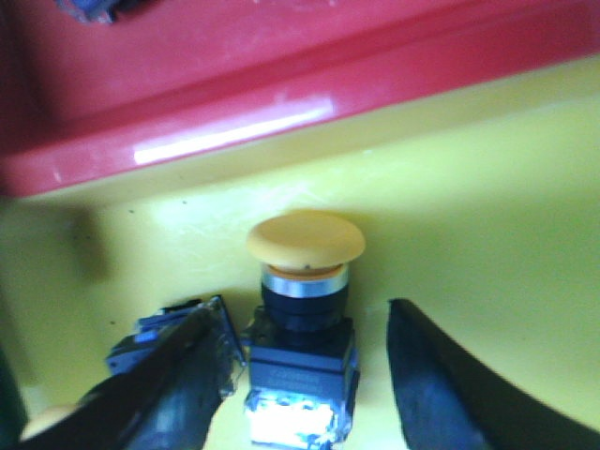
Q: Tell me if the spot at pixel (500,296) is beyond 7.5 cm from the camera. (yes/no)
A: Yes
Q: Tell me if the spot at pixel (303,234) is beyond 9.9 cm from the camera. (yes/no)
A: Yes
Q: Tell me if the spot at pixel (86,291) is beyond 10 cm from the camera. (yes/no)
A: Yes
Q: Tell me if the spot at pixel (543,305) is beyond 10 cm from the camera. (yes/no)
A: Yes
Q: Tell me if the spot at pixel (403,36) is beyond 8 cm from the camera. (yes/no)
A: Yes
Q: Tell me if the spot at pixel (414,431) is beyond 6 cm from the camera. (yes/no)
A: Yes
